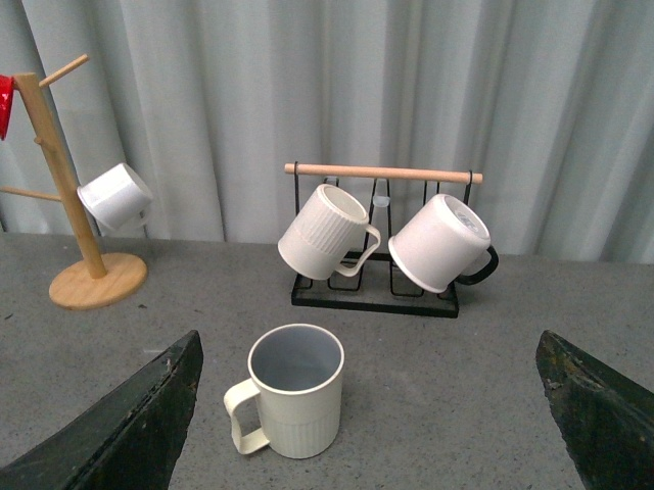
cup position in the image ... (296, 393)
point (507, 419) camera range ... 40.5 cm
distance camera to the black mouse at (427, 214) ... not found
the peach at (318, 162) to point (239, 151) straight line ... no peach in this image
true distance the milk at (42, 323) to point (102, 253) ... not visible
